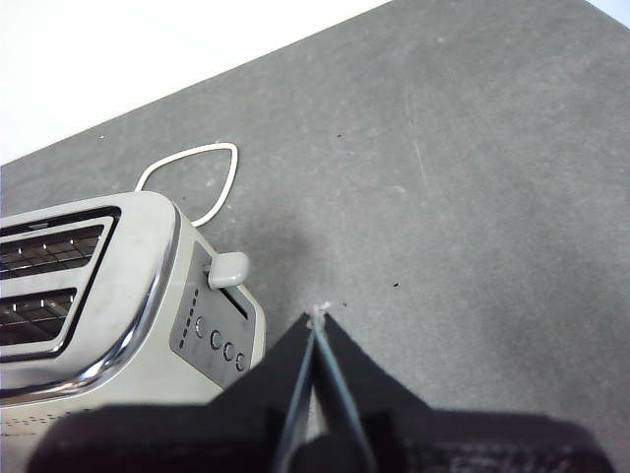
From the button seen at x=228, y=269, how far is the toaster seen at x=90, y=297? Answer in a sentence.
It's about 3.5 inches.
